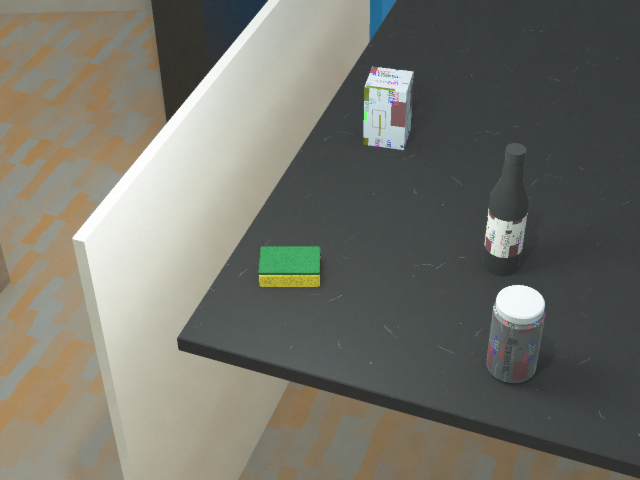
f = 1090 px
Input: Determine whether the box located at (387, 108) is positioned farther from the camera than the bottle located at (507, 216). Reply YES or NO.
Output: YES.
Input: Who is nearer to the camera, the spot at pixel (339, 70) or the jar located at (515, 334)?
Output: The jar located at (515, 334).
Input: depth from camera for the sponge located at (289, 267)
Output: About 1.73 m.
Input: How far from the camera would you say the spot at pixel (498, 337) is?
Output: About 1.54 m.
Input: Which of the two, the spot at pixel (489, 350) or the spot at pixel (365, 100), is further from the camera?
Output: The spot at pixel (365, 100).
Input: which one closer to camera, the spot at pixel (508, 355) or the spot at pixel (297, 80)?
Output: The spot at pixel (508, 355).
Input: how far away is the spot at pixel (512, 257) from the camera in this shot
Output: About 1.73 m.
